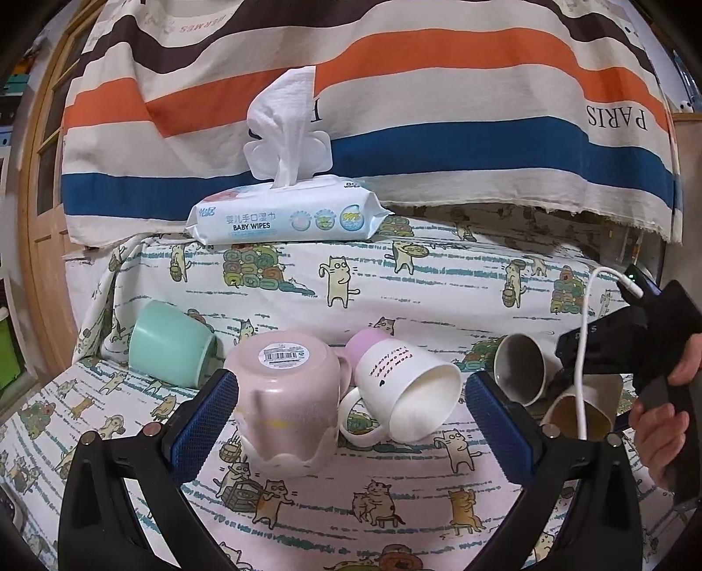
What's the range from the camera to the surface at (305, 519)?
133 mm.
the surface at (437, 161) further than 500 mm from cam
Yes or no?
No.
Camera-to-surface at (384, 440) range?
210 mm.
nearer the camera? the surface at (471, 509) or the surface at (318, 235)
The surface at (471, 509).
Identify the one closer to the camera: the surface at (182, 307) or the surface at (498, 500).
The surface at (498, 500).
